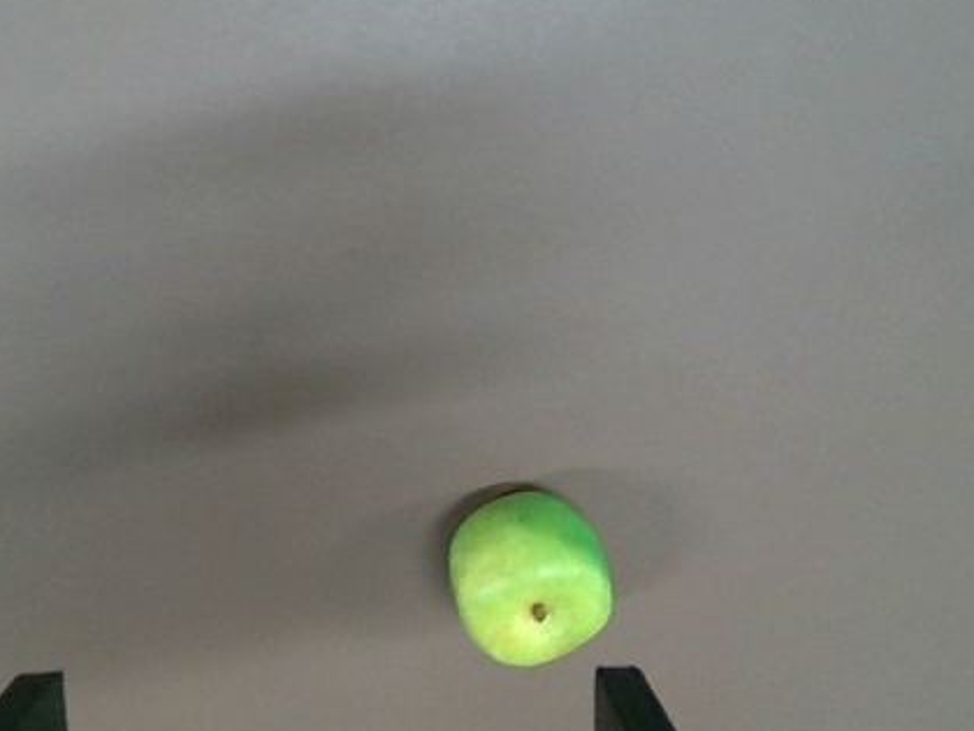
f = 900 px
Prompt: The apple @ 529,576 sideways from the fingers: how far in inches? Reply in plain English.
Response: About 3.1 in right.

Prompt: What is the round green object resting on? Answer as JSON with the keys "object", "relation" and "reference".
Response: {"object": "round green object", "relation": "on", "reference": "grey surface"}

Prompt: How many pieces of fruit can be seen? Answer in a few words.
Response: Just one

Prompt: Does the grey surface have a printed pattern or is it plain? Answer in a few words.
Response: Plain, no printed pattern

